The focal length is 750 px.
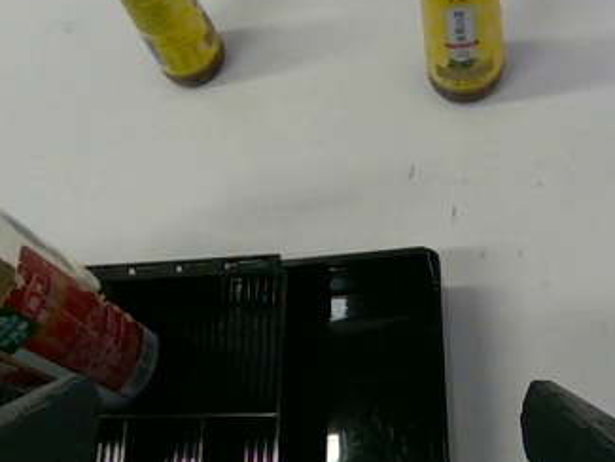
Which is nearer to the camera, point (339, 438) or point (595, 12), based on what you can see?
point (339, 438)

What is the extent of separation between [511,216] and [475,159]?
4.1cm

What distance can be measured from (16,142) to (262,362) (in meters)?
0.241

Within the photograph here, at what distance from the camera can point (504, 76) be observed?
0.445m

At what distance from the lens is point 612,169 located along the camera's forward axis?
406mm

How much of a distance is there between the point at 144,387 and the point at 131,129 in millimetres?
184

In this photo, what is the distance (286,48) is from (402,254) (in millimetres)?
188

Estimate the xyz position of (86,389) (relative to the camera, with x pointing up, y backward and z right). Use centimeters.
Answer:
(-3.1, -14.4, -4.3)

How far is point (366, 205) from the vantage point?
17.00 inches

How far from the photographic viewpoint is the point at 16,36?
0.550 metres

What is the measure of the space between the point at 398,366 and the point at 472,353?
1.54 inches

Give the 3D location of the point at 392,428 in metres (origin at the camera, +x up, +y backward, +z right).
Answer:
(-0.101, -0.374, 0.044)

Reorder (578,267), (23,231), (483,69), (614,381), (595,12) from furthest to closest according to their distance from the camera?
(595,12)
(483,69)
(578,267)
(614,381)
(23,231)

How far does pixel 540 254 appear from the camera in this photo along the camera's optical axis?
39.6 centimetres

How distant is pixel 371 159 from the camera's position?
443 mm

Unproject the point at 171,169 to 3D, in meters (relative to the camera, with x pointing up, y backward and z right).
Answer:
(0.037, -0.473, -0.084)

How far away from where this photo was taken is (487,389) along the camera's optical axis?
373mm

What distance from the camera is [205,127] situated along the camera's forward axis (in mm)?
479

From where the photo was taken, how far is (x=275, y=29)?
498 millimetres

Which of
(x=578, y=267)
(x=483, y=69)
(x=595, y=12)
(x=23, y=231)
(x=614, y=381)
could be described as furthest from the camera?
(x=595, y=12)

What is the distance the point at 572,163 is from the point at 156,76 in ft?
0.887

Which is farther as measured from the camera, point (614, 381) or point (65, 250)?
point (65, 250)

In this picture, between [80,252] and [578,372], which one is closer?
[578,372]
